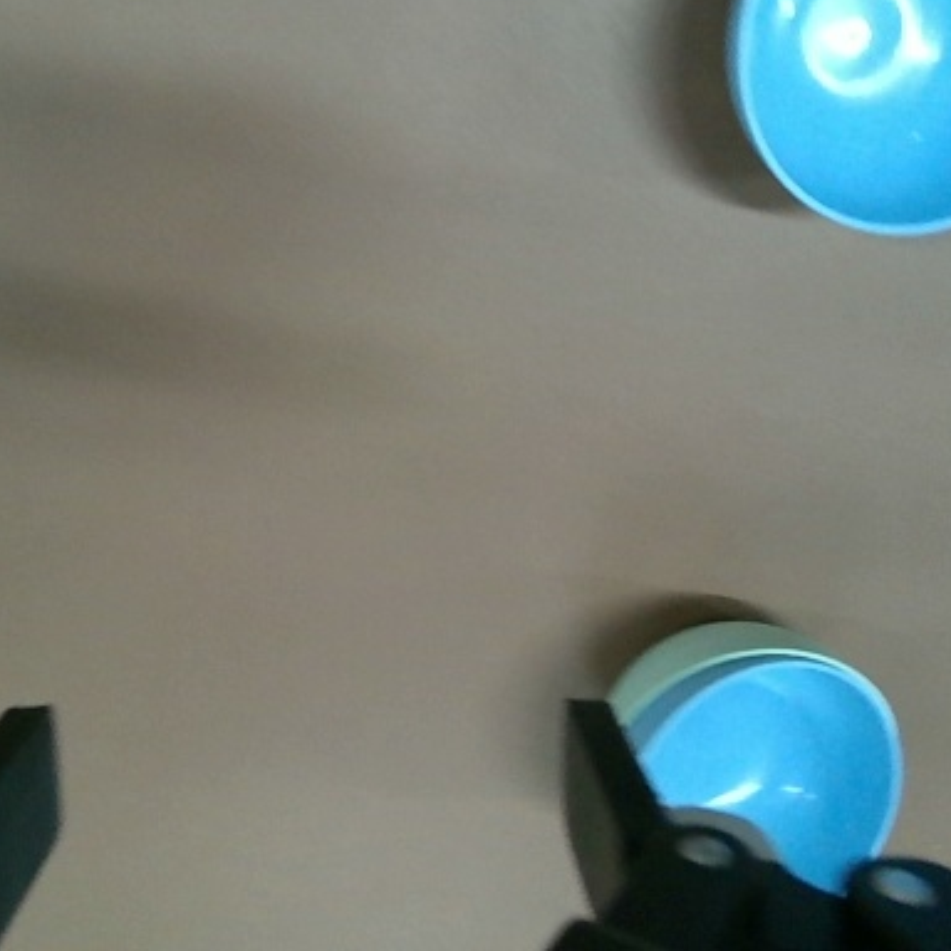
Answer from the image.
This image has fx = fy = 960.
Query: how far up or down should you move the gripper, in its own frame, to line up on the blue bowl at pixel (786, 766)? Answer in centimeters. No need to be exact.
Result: 16 cm down.
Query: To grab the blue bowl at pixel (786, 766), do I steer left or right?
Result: Right.
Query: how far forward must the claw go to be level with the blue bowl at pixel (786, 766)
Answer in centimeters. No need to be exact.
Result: 28 cm.
